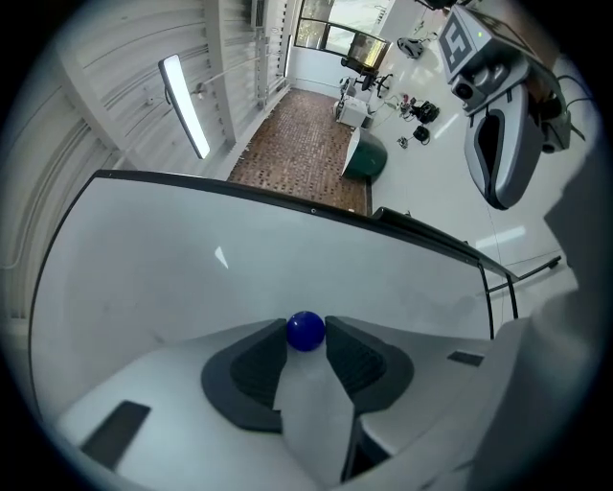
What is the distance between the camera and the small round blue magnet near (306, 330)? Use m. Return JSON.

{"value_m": 0.10}

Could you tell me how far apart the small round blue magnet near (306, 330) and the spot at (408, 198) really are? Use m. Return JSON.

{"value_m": 2.29}

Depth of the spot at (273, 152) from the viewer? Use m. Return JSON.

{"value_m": 2.74}

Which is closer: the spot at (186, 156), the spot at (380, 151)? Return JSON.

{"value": "spot at (186, 156)"}

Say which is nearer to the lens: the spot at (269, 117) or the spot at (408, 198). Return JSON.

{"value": "spot at (408, 198)"}

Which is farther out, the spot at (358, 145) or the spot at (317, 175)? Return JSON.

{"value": "spot at (317, 175)"}

